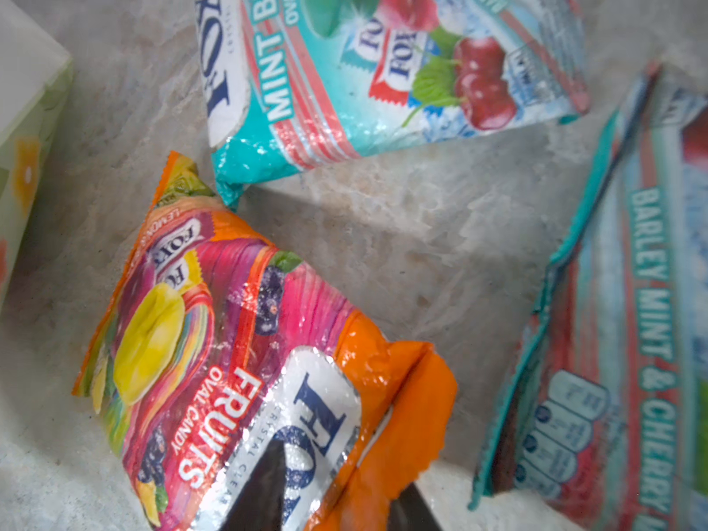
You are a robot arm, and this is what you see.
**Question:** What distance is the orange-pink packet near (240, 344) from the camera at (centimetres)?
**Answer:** 9.3 centimetres

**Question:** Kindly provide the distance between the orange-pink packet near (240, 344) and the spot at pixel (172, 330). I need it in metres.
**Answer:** 0.029 metres

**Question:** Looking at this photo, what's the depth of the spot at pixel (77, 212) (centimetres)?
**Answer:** 18.0 centimetres

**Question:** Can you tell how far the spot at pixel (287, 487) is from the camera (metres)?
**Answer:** 0.078 metres

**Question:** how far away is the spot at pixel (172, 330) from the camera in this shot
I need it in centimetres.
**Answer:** 10.0 centimetres

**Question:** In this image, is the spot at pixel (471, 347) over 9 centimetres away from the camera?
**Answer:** yes

